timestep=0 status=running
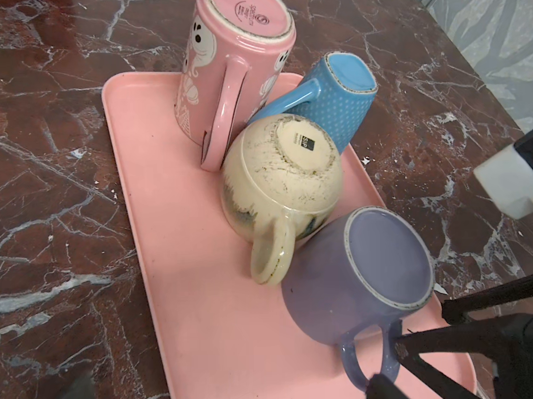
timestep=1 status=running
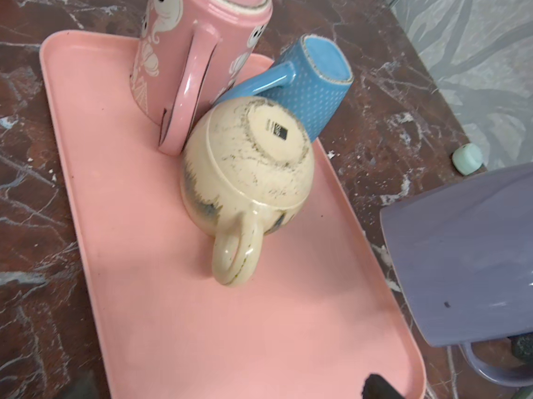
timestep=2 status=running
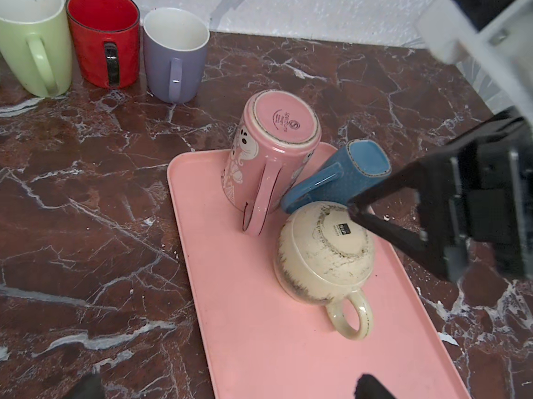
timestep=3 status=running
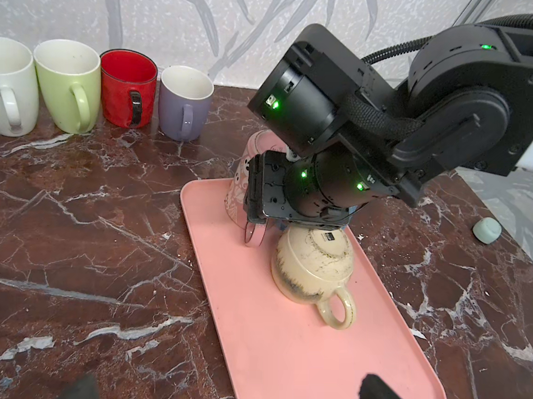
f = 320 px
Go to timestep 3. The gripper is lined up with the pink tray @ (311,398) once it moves 9.2 cm right and 24.7 cm down.
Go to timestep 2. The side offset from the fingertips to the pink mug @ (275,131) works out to 4.7 cm right.
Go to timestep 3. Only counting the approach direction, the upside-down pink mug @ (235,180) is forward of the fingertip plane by 36.2 cm.
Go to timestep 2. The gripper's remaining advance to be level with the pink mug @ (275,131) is 25.7 cm.
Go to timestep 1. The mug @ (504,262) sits 15.2 cm from the gripper's fingertips.
